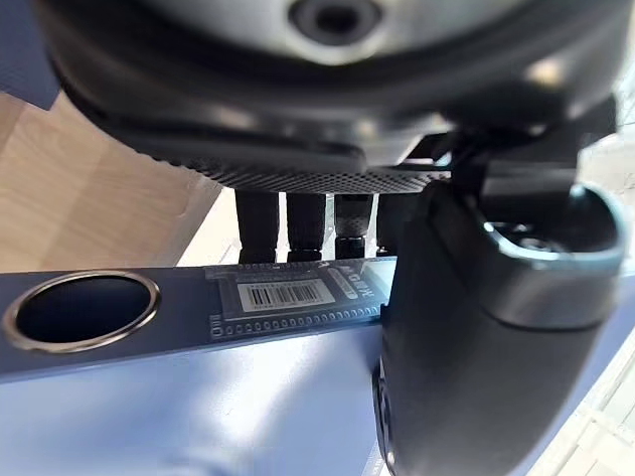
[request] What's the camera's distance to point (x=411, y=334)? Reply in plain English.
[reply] 2.3 inches from the camera.
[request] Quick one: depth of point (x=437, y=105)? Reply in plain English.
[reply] Looks like 1.8 inches.
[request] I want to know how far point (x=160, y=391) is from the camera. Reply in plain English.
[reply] Maybe 2.8 inches.
